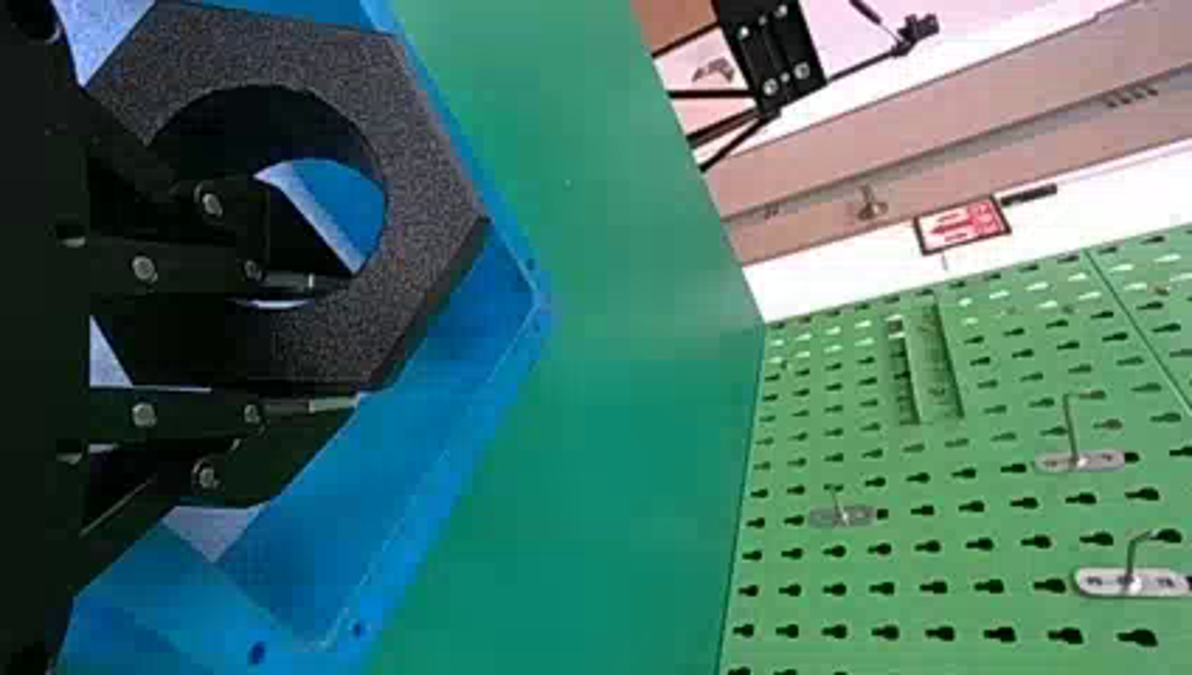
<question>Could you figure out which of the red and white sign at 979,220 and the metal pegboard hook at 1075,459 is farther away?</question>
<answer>the red and white sign</answer>
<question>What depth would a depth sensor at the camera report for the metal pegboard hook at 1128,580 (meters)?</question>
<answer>0.540 m</answer>
